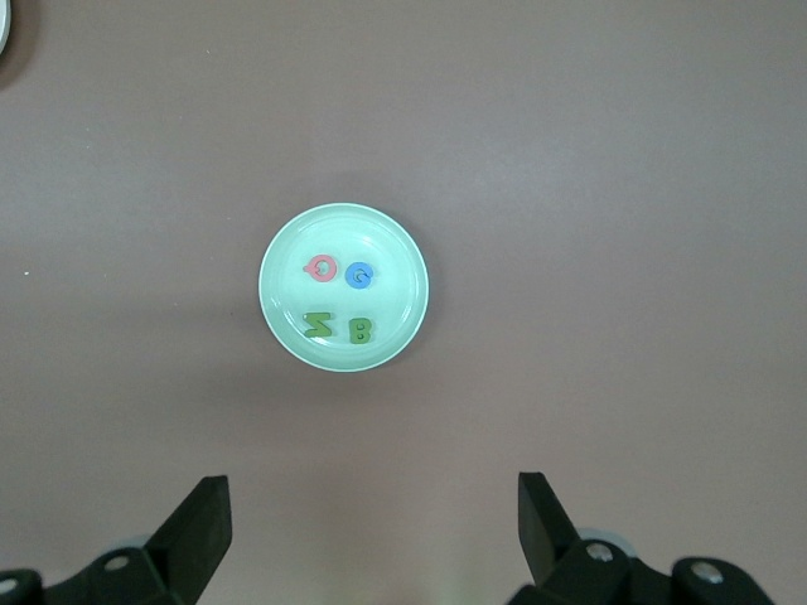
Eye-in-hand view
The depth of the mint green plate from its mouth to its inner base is 2.0 centimeters.
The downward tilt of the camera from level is 81°.
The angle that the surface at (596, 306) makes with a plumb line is 90°.
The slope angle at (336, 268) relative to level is 3°.
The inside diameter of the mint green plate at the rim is 18.7 centimeters.
